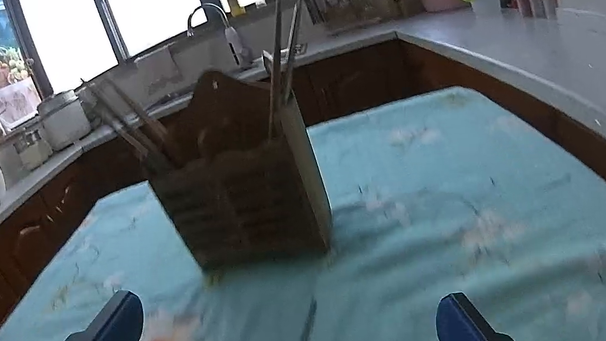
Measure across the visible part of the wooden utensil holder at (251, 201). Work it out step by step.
Actual size ≈ 19.0 cm
Edge pixels: (203, 75), (259, 259)
Apparent size = sqrt((259 - 203)^2 + (259 - 75)^2) = 192 px
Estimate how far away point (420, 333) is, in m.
0.22
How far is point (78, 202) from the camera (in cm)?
139.4
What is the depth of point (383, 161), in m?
0.45
